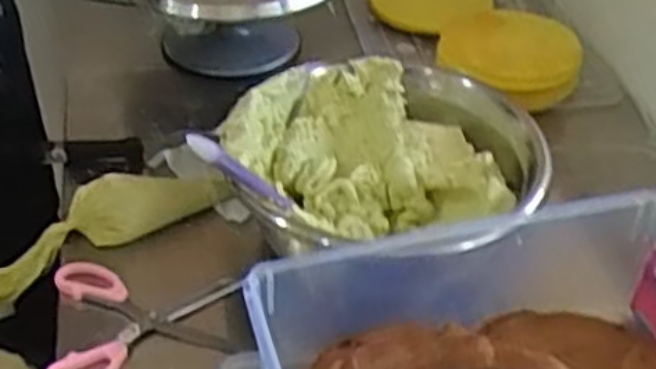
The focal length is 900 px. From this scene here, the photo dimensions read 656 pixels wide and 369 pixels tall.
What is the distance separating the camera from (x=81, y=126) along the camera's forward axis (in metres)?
1.100

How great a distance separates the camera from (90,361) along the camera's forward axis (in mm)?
761

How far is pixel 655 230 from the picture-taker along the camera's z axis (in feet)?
2.556

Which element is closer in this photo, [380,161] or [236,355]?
[236,355]

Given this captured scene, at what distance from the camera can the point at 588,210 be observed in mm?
747

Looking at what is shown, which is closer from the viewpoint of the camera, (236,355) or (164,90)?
(236,355)

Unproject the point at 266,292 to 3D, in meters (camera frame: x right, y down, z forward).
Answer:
(-0.047, 0.082, 0.692)

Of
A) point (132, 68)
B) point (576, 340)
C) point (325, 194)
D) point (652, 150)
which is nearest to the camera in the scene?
point (576, 340)

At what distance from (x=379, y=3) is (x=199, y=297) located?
53.9cm

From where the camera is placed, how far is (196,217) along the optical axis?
913 mm

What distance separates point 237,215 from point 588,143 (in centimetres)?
42.5

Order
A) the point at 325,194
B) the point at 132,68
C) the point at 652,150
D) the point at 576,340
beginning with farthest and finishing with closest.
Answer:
the point at 132,68 → the point at 652,150 → the point at 325,194 → the point at 576,340

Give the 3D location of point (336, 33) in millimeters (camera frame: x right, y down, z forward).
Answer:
(10, -197, 1182)

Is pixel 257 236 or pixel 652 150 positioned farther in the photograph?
pixel 652 150

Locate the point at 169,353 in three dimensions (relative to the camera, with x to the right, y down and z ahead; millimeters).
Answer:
(-138, 146, 783)

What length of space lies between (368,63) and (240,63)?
292 mm

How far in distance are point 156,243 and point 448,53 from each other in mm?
441

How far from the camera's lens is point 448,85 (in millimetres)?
905

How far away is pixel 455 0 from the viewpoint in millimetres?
1215

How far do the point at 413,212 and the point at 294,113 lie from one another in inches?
6.22

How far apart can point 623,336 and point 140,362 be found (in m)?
0.402

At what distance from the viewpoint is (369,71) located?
95.3cm

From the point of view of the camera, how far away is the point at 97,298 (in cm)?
82.1
